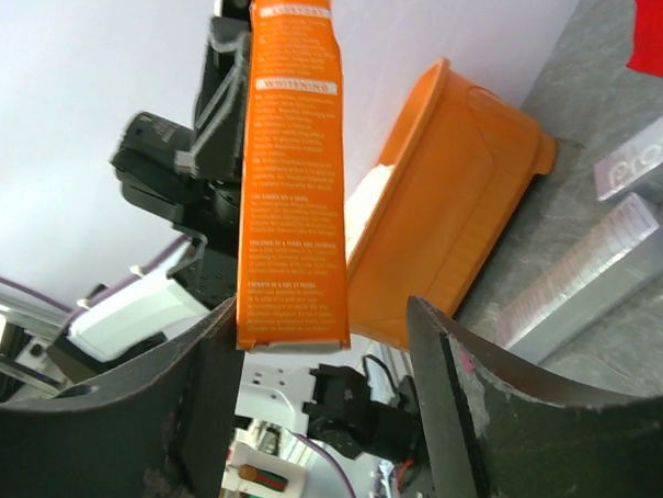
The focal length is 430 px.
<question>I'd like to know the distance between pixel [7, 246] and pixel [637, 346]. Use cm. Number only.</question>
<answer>94.0</answer>
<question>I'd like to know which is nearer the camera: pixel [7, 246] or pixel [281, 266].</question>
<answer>pixel [281, 266]</answer>
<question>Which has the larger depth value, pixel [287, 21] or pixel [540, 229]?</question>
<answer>pixel [540, 229]</answer>
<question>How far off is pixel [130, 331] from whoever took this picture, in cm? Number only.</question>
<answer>43.0</answer>
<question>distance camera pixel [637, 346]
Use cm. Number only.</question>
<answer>30.8</answer>
